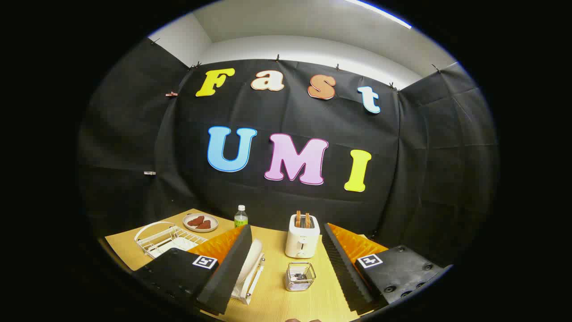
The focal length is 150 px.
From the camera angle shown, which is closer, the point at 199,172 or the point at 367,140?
the point at 199,172

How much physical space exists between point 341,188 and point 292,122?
0.549 meters

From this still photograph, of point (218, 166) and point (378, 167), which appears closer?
point (218, 166)

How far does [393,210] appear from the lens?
2.737 ft

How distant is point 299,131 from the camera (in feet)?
2.802

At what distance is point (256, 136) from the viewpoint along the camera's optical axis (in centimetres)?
82.4

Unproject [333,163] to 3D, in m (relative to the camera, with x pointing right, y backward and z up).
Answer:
(0.264, -0.861, 0.025)

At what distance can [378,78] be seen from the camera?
1.049 m

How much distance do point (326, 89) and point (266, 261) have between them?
122.9 cm

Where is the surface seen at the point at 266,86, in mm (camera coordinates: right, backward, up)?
(-163, -865, 636)

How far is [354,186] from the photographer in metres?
0.871

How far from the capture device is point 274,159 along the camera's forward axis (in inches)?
32.20

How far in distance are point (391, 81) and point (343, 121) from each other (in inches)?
43.53

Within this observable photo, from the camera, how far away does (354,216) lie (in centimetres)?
86.0

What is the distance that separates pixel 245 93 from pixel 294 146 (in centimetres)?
54.8

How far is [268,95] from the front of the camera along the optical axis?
0.855 meters
